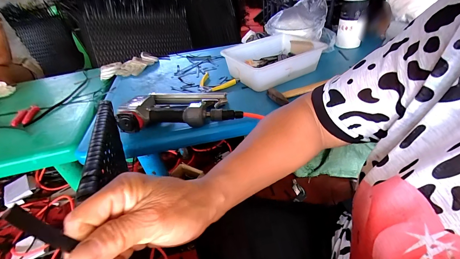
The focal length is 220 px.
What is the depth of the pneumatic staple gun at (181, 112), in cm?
55.6
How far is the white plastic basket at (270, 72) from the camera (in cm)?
71.2
